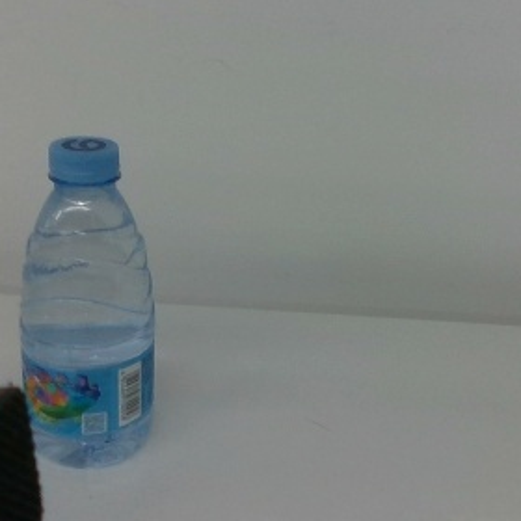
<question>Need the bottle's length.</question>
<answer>16.7 cm.</answer>
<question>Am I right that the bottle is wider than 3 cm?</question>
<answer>Yes.</answer>
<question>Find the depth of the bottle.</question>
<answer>41.8 cm.</answer>
